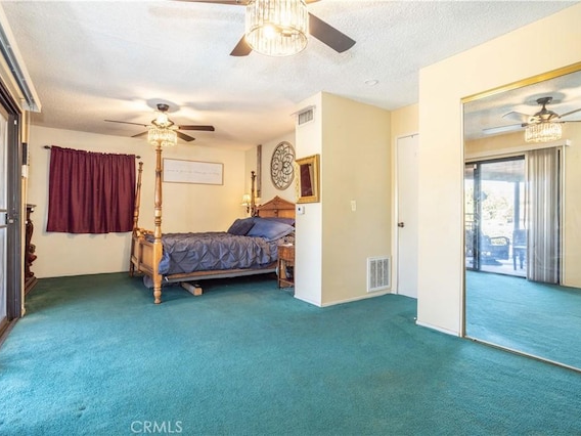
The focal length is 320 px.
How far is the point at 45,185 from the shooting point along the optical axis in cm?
521

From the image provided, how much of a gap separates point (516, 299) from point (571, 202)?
88cm

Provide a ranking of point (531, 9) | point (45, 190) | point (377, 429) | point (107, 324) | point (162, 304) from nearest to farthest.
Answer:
point (377, 429) < point (531, 9) < point (107, 324) < point (162, 304) < point (45, 190)

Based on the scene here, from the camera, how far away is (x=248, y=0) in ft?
5.64

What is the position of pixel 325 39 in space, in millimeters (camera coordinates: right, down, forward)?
(227, -1151, 2048)

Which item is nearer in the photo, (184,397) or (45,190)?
(184,397)

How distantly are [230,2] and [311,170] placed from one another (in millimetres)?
2211

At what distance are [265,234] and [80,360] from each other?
2981 mm

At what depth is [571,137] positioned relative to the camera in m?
2.37

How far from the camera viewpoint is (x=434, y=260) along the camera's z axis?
298 centimetres

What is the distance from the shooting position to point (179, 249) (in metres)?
4.04

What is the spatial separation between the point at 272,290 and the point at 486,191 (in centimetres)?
283

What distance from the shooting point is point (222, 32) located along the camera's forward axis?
8.11 feet

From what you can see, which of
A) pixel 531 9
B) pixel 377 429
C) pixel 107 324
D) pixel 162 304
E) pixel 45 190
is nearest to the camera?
pixel 377 429

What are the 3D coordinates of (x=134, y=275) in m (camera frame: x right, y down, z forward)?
(-2.61, 0.97, 5.32)

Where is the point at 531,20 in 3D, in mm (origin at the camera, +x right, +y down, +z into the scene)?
(1775, -1451, 2336)

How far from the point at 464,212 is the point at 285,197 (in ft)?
10.9

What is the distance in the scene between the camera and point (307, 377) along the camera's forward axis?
204 centimetres

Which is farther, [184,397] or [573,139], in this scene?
[573,139]

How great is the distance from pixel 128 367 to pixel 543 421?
2462 mm

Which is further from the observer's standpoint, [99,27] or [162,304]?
[162,304]

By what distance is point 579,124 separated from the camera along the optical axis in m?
2.29

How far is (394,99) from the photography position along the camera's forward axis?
154 inches
